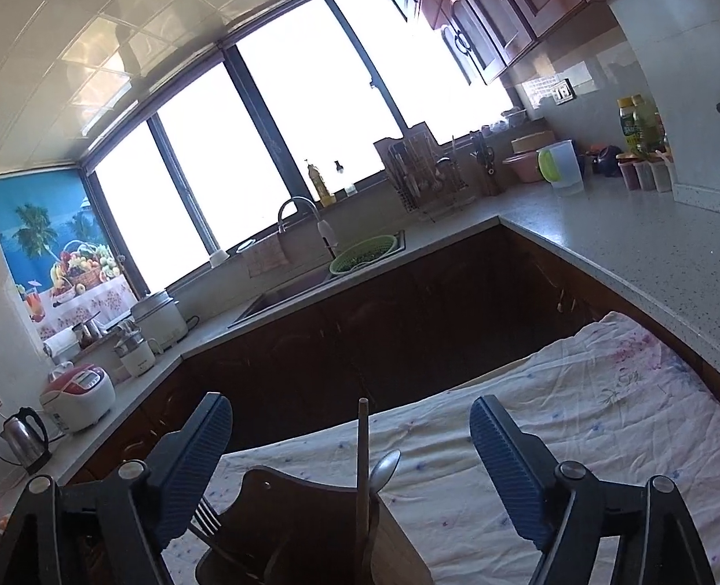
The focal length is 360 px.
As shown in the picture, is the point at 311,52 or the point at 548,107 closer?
the point at 548,107

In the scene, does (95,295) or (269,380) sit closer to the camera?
(269,380)

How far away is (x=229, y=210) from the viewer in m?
1.97

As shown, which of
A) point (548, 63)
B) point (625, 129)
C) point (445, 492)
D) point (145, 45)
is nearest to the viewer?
point (445, 492)

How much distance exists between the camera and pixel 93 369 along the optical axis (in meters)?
1.07

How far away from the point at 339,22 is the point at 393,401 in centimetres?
195.4

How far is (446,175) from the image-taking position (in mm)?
1419

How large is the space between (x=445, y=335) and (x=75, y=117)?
2314 mm

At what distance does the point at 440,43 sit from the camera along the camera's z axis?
4.703 feet

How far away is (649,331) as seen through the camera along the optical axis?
1.192ft

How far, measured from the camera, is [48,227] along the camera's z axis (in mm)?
1500

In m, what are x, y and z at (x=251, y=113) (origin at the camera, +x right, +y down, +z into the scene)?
(-0.600, -1.010, 1.766)

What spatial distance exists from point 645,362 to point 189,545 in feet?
2.18

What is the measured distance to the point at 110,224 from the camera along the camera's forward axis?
78.66 inches

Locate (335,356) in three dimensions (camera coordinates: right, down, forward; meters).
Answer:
(-0.092, 0.243, 1.339)

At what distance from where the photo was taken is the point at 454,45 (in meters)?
1.31

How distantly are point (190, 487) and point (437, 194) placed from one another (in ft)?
4.96
